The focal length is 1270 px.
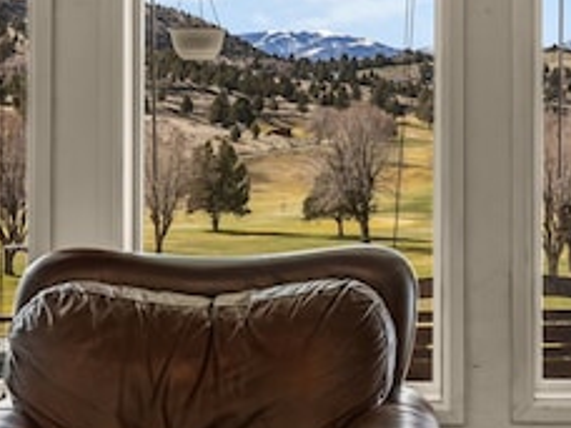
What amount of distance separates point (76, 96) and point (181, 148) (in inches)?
12.5

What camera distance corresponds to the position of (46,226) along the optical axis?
346cm

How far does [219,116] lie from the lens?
3541mm

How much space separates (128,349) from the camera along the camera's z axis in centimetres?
289

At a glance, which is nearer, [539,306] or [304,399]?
[304,399]

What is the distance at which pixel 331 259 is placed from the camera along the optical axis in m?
3.04

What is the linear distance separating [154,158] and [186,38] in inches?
13.3

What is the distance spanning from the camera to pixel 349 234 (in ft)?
11.6

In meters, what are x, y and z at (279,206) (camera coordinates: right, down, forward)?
(-0.01, -0.02, 3.54)

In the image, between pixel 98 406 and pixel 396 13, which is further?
pixel 396 13

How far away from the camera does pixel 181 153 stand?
11.6 feet

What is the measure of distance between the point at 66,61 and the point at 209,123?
410 mm

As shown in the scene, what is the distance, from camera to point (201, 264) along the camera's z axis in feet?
10.1

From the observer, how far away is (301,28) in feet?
11.5

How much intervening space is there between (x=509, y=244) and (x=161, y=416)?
1.01 metres

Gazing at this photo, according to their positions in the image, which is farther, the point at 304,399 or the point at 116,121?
the point at 116,121

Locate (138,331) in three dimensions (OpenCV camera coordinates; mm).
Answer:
(-315, 255, 2909)

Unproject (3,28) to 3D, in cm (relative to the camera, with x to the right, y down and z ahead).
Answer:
(-76, -51, 360)

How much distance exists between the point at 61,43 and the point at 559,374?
1.59 m

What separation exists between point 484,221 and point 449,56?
44cm

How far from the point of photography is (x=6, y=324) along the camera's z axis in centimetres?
366
